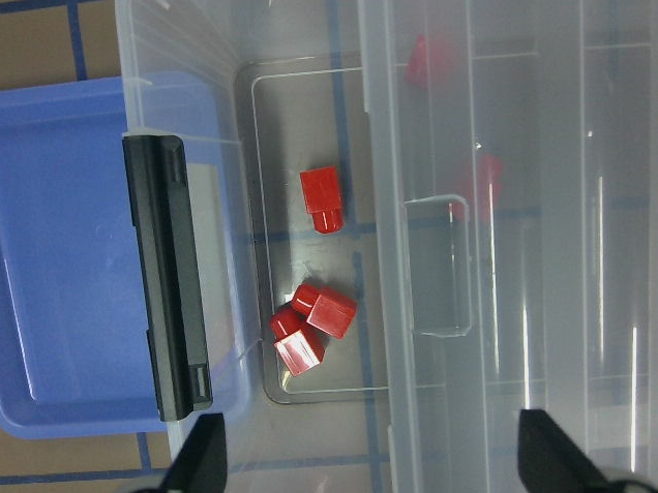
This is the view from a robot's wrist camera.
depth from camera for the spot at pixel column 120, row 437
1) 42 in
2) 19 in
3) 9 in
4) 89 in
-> 2)
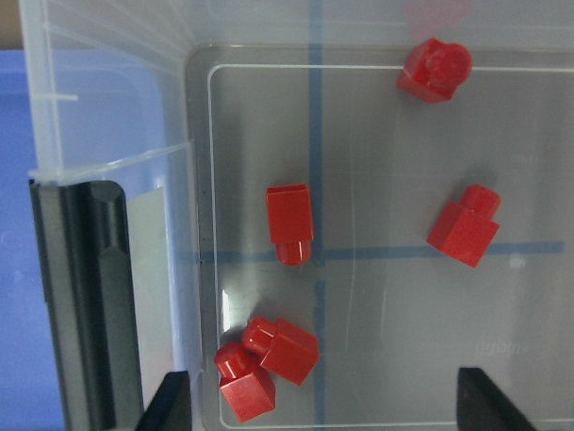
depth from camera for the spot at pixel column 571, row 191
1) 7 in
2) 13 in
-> 2)
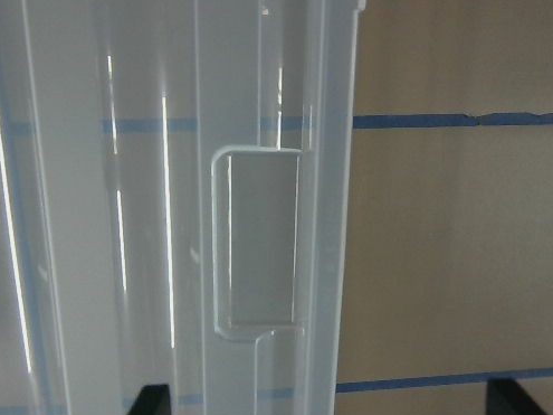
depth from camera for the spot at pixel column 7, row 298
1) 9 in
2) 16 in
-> 2)
